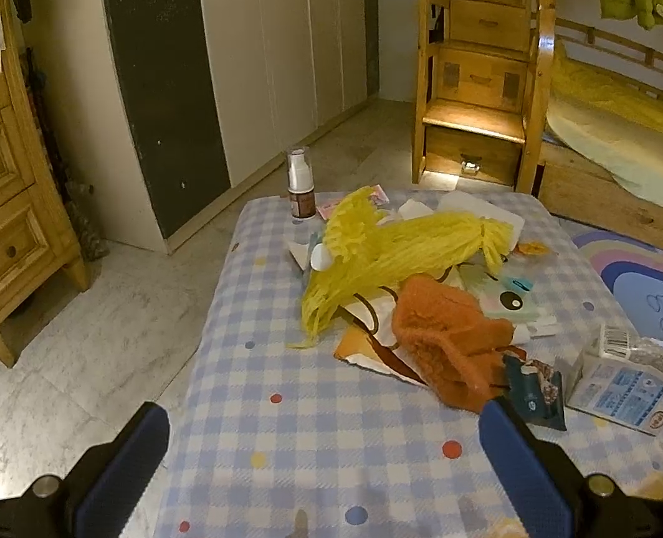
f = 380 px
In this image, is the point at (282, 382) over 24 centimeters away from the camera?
yep
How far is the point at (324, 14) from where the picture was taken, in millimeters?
Its depth is about 1703 millimeters.
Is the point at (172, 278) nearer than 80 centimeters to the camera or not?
nope
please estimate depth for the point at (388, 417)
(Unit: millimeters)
It's about 273 millimeters away.
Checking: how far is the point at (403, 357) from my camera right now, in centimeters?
30.6 centimeters from the camera.
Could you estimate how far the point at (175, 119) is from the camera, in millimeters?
1082 millimeters, roughly.
